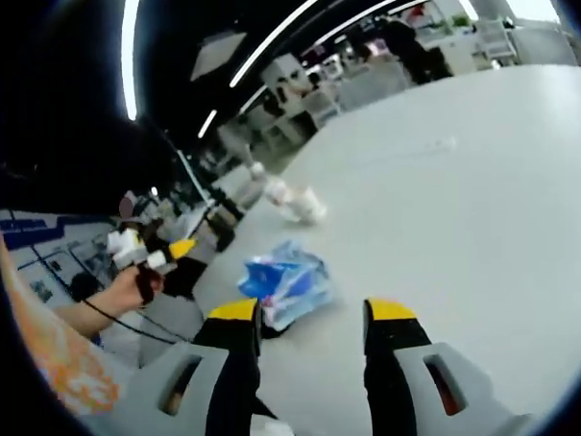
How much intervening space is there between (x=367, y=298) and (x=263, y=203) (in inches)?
24.06

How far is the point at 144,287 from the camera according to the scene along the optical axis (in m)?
0.309

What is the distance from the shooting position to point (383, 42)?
1.960m

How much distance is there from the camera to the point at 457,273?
177 millimetres

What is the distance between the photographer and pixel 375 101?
0.920 m

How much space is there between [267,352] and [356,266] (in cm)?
20.8

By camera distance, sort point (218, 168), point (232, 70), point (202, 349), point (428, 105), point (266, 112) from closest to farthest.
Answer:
point (202, 349) < point (428, 105) < point (232, 70) < point (266, 112) < point (218, 168)

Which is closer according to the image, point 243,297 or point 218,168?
point 243,297

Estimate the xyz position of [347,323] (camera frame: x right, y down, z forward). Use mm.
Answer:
(74, 143, 241)

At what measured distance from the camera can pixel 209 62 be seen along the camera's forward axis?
2.490 m

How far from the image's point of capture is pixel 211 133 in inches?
170.59

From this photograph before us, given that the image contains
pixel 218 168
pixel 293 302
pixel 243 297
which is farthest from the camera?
pixel 218 168

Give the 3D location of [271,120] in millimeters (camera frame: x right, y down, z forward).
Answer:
(-464, -2190, 4209)

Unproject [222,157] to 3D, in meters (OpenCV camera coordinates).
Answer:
(-1.669, -1.454, 4.579)

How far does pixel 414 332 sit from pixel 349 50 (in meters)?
3.875

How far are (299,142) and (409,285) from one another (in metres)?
4.469

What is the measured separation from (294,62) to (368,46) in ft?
5.405

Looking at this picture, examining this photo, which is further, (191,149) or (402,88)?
(191,149)

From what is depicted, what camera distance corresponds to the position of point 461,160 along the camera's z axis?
27.0cm

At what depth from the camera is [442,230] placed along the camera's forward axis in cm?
22.9

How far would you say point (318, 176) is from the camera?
0.637 m

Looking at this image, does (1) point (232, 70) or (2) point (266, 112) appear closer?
(1) point (232, 70)

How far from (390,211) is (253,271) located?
10.96 inches
